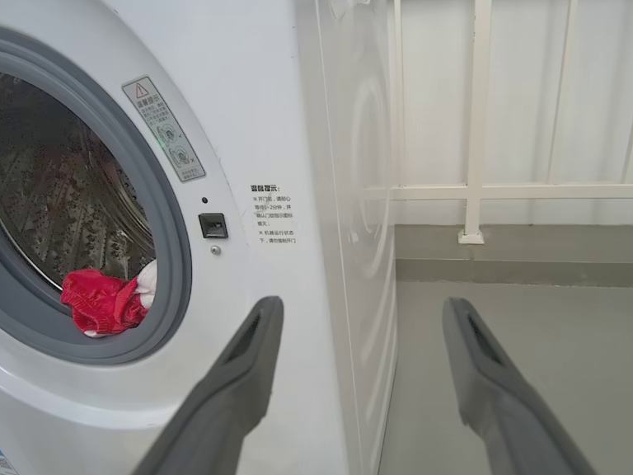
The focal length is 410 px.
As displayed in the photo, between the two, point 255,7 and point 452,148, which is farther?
point 452,148

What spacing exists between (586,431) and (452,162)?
2.370 ft

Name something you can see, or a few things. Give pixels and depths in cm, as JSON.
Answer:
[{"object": "low grey ledge", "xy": [606, 256], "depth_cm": 96.3}]

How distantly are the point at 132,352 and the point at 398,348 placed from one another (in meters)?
0.504

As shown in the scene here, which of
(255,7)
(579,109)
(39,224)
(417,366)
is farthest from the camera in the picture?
(579,109)

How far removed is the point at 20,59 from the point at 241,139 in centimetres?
19.6

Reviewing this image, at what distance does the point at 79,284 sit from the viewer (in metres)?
0.511

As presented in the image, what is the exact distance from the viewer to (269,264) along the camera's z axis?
320 mm

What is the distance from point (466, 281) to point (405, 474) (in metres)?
0.589

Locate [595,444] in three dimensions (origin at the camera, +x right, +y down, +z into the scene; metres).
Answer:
(0.436, 0.325, 0.577)

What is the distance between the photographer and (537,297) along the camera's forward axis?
0.956 metres

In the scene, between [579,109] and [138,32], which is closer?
[138,32]

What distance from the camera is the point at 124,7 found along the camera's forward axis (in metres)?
0.268

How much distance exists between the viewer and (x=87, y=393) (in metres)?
0.480

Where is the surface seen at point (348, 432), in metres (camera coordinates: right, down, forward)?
(0.031, 0.192, 0.386)

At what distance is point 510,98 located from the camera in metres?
1.009

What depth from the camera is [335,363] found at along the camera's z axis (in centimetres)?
34.8

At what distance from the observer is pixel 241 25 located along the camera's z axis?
9.99 inches
